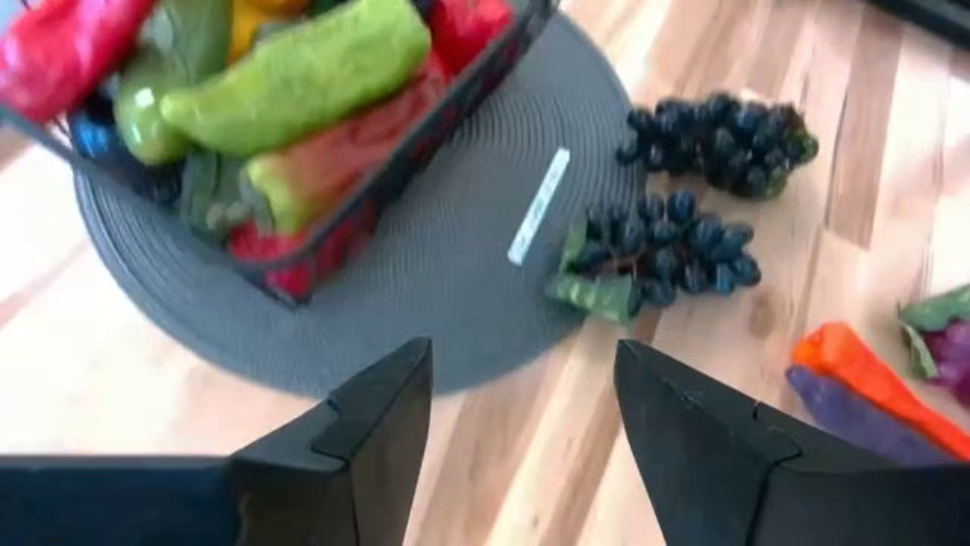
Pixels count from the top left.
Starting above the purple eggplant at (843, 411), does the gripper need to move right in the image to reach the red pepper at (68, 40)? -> no
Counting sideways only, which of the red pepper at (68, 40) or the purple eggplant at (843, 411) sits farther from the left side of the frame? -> the purple eggplant
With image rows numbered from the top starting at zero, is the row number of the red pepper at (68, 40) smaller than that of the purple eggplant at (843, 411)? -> yes
